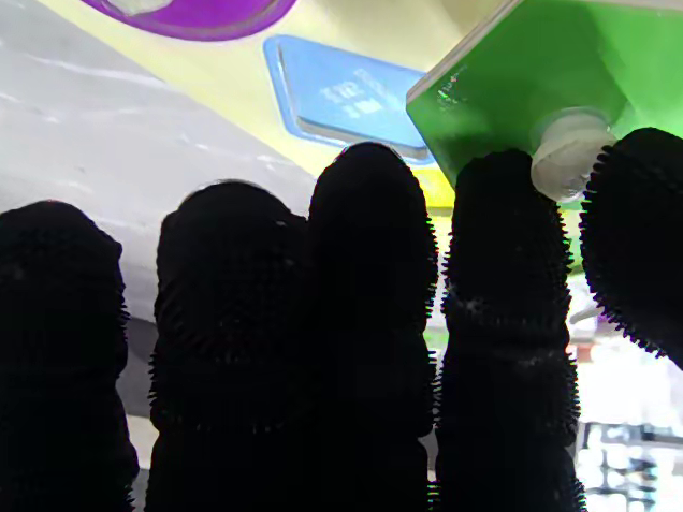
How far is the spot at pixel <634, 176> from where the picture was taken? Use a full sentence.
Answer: Along the camera's viewing axis, the spot at pixel <634, 176> is 77mm out.
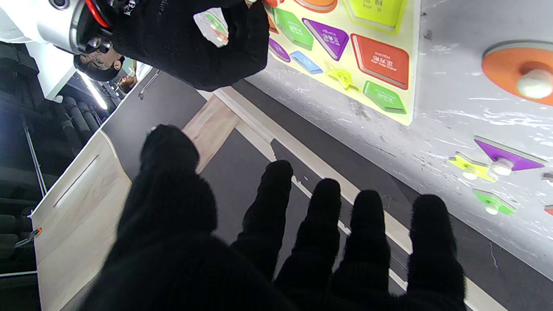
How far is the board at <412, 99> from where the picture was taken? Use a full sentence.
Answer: Along the camera's viewing axis, the board at <412, 99> is 199mm out.
